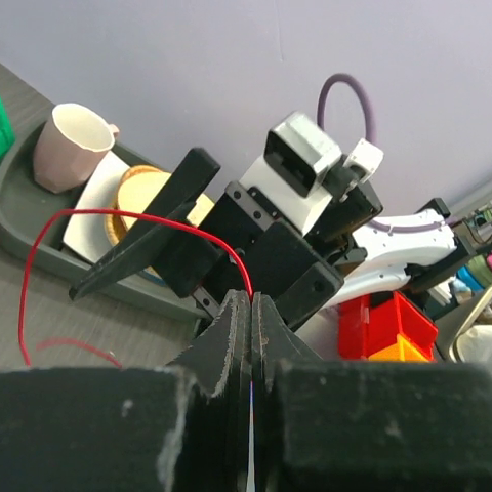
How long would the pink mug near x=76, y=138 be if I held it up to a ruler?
12.4 cm
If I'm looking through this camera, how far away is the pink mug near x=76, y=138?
54.8 cm
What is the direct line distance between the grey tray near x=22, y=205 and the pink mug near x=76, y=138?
11.5 cm
